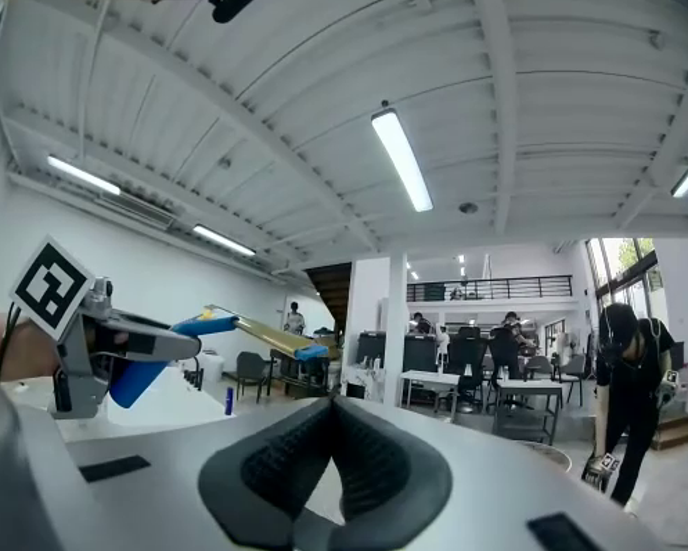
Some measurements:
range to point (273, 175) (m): 2.47
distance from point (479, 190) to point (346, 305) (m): 3.95
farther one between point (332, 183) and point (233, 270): point (233, 270)
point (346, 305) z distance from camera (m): 5.41
